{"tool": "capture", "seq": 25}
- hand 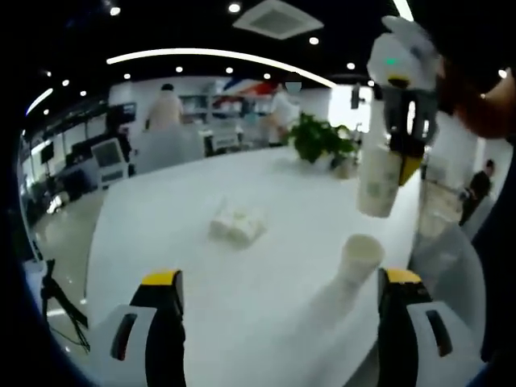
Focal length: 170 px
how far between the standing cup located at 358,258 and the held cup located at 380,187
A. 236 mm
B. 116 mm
B
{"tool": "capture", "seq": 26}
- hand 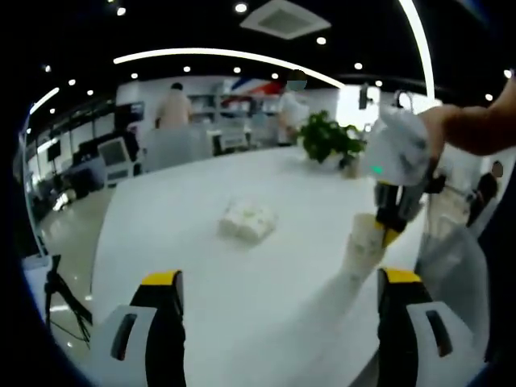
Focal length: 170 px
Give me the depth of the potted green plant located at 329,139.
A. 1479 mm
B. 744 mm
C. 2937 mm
B
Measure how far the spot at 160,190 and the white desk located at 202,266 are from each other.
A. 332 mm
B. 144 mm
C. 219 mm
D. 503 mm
D
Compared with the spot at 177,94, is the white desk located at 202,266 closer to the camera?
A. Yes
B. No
A
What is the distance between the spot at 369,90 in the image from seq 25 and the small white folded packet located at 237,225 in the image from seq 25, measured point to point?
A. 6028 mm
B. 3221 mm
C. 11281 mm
A
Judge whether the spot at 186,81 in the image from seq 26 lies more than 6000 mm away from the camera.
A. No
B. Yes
A
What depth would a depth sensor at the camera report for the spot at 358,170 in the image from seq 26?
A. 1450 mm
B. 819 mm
B
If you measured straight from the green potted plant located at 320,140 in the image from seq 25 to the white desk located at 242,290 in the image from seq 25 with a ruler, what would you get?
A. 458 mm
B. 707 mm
B
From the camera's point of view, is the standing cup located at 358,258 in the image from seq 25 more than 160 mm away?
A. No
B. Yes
B
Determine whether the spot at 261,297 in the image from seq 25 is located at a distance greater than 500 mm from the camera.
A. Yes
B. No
B
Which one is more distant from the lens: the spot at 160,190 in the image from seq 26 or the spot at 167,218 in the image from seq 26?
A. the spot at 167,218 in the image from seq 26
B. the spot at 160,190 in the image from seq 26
B
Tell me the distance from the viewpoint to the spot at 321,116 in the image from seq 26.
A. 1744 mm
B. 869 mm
B
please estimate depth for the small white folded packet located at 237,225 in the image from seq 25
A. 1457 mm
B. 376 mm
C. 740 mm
B
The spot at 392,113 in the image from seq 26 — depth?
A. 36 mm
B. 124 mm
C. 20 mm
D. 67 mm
B
